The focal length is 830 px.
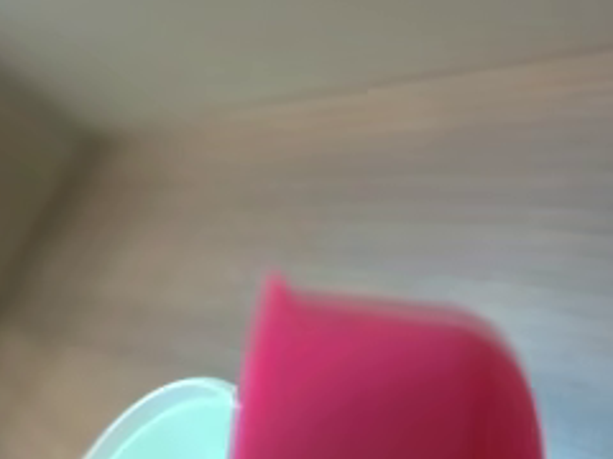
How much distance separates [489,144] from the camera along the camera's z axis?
0.49m

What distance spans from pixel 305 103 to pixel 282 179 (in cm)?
7.9

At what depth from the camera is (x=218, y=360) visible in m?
0.57

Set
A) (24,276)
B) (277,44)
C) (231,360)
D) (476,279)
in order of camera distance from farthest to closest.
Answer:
(24,276) > (277,44) > (231,360) > (476,279)

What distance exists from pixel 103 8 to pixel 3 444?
0.41m

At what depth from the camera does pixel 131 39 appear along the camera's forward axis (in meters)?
0.74

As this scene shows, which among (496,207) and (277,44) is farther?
(277,44)

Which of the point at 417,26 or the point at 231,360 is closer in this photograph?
the point at 417,26

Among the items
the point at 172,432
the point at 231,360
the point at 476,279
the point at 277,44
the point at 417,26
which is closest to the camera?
the point at 172,432

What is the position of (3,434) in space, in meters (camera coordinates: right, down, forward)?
(-0.298, 0.202, 0.772)

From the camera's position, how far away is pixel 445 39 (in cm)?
52.0

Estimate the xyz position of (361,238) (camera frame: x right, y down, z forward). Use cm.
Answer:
(3.2, 0.7, 52.8)

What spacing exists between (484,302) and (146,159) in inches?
21.17

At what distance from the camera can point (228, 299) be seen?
1.981 feet

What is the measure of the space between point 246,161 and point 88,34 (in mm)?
212

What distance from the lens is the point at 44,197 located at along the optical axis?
1054mm

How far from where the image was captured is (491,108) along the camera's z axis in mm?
507

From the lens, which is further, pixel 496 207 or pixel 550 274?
pixel 496 207

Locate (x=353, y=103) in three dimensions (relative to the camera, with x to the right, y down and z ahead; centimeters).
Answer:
(3.2, -9.1, 62.6)

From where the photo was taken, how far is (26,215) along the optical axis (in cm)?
104.2

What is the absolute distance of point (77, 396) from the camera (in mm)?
698

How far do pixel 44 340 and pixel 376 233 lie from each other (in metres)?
0.45

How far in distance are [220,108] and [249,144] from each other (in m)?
0.09
